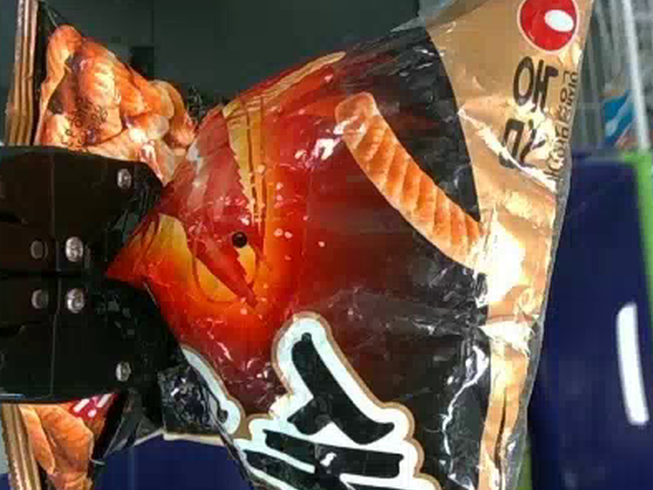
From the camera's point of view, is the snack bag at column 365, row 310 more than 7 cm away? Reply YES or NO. YES.
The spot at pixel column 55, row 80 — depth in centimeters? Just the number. 19
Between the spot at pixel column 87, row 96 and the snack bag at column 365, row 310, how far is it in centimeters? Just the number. 11
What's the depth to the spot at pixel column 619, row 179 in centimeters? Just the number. 36
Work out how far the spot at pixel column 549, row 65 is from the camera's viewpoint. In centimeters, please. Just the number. 13
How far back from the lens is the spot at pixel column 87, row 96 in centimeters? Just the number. 19
